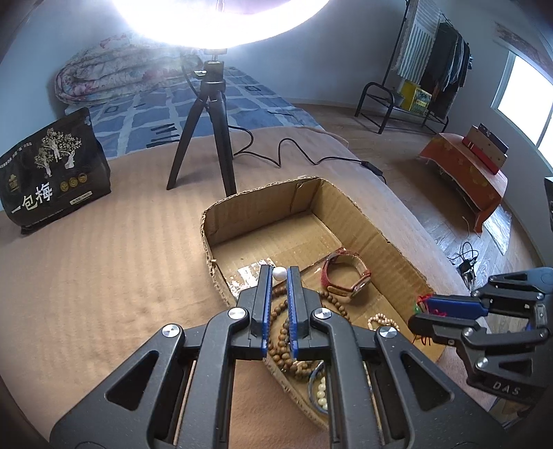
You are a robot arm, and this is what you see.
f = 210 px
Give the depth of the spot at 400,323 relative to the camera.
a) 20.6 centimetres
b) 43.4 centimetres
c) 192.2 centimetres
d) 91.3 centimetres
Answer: a) 20.6 centimetres
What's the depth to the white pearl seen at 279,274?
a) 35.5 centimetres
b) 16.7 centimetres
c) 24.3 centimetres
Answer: b) 16.7 centimetres
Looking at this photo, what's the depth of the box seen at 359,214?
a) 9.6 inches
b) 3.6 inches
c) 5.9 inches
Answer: a) 9.6 inches
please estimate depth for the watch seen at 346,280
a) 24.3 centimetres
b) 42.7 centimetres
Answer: a) 24.3 centimetres
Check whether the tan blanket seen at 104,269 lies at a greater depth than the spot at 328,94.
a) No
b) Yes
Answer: a) No
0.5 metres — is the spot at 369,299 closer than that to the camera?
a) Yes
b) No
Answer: a) Yes
